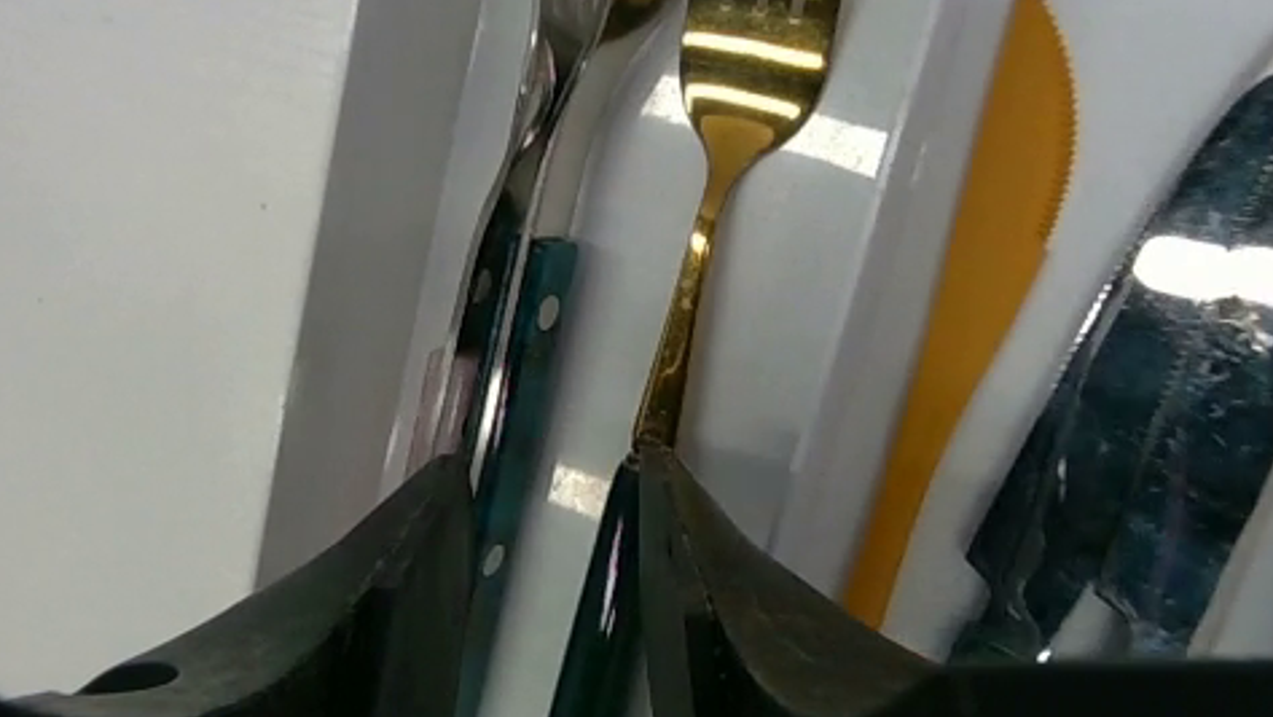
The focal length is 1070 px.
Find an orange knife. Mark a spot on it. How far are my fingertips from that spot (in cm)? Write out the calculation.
Where the fingertips would meet: pixel (553, 475), depth ≈ 14.9 cm
Orange knife: pixel (1024, 149), depth ≈ 15.4 cm
Forward = object depth - fingertip depth = 15.4 - 14.9 = 0.5 cm
Right of the fingertips ≈ 6.8 cm
Down from the fingertips ≈ -4.7 cm
Distance = sqrt(forward^2 + right^2 + down^2) = sqrt(0.5^2 + 6.8^2 + (-4.7)^2) = 8.3 cm
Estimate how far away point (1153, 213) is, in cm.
14.8
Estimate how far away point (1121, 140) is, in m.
0.149
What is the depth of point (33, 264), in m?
0.233
